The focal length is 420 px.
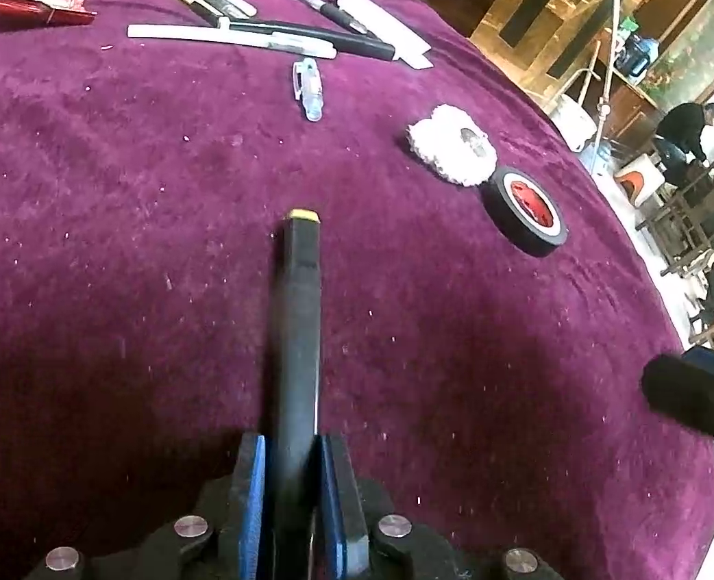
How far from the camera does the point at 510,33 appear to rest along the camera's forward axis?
69.63 inches

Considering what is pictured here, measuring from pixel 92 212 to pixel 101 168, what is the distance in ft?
0.083

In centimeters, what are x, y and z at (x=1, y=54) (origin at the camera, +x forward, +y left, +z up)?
(16.0, 20.7, 16.0)

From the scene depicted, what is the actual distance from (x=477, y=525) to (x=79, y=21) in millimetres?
363

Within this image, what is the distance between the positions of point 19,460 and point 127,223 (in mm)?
94

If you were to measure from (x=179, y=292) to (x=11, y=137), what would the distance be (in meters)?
0.121

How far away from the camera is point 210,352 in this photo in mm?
130

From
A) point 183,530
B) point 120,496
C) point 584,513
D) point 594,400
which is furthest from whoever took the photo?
point 594,400

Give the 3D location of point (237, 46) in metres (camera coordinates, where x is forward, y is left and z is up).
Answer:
(0.240, 0.071, 0.165)

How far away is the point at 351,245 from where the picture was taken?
0.181 m

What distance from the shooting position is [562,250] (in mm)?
266

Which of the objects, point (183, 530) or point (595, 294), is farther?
point (595, 294)

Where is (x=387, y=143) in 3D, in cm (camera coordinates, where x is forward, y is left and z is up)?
(23.8, -2.0, 8.6)

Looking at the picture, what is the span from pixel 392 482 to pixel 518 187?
0.678 feet

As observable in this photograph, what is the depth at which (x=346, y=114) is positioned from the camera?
238mm

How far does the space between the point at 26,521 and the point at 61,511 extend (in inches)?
0.48

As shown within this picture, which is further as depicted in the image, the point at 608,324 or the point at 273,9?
the point at 273,9

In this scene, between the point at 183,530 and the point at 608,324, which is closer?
the point at 183,530

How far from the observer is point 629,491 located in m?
0.187

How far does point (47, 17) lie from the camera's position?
18.1 cm

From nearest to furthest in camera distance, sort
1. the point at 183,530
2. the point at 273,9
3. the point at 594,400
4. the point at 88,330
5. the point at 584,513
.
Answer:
the point at 183,530, the point at 88,330, the point at 584,513, the point at 594,400, the point at 273,9

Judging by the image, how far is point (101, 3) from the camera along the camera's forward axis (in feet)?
0.735

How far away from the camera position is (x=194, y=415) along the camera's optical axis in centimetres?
11.8
